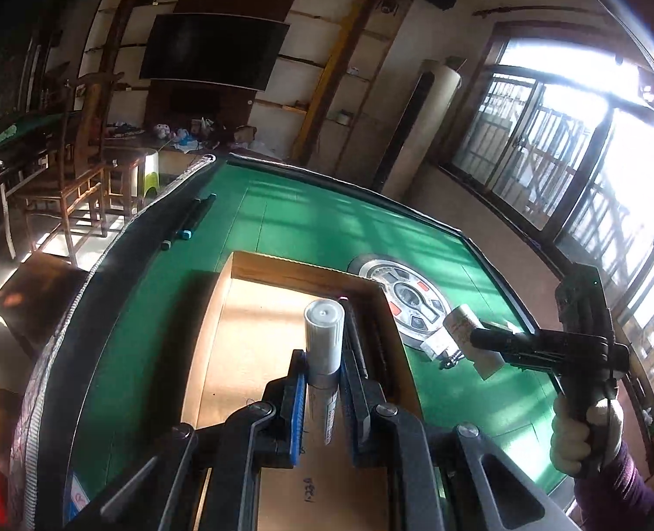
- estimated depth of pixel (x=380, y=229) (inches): 25.0
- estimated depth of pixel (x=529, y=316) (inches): 23.2
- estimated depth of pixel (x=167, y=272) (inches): 11.4
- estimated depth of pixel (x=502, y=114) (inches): 60.4
